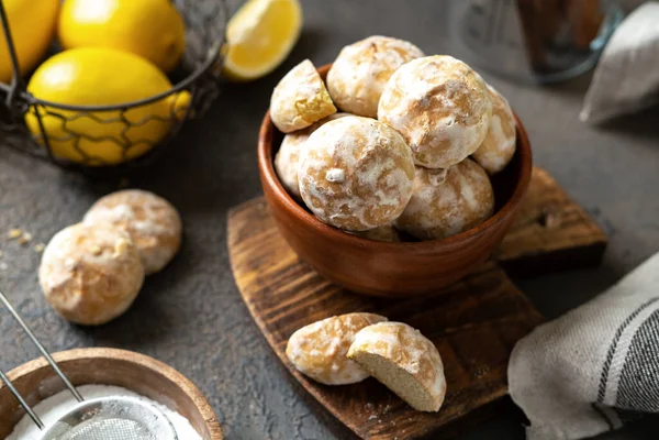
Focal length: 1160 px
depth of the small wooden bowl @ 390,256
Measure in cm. 54 cm.
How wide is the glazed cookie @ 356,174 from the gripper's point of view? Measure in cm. 5 cm.
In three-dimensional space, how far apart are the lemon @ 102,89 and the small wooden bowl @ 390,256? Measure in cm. 20 cm.
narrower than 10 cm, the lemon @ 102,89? Yes.
